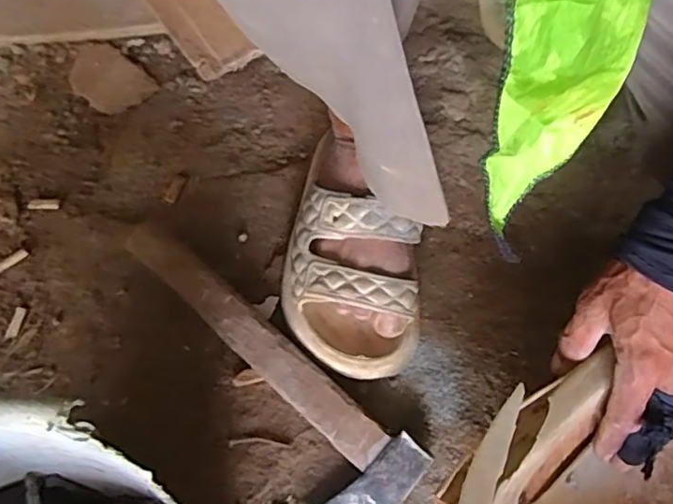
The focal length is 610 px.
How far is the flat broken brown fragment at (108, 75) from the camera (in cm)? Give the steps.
Opposite edges: (77, 50), (144, 101)
Real size ≈ 8.8 cm
Size in pixels = √((144 − 77)² + (101 − 50)²) = 84 px
Depth = focal length × real size / size in pixels = 610 × 8.8 / 84 = 63.9 cm
